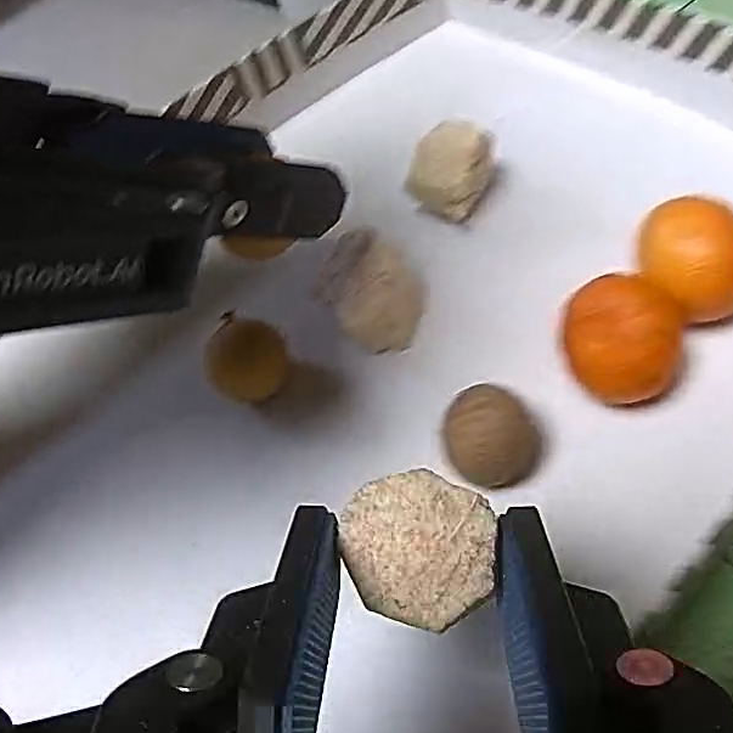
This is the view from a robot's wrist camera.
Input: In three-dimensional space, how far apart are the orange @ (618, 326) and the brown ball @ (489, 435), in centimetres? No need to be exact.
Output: 4
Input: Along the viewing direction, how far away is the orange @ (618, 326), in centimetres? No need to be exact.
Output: 17
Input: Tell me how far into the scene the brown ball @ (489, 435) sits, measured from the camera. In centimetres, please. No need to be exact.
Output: 16
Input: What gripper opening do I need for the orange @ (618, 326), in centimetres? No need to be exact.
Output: 3
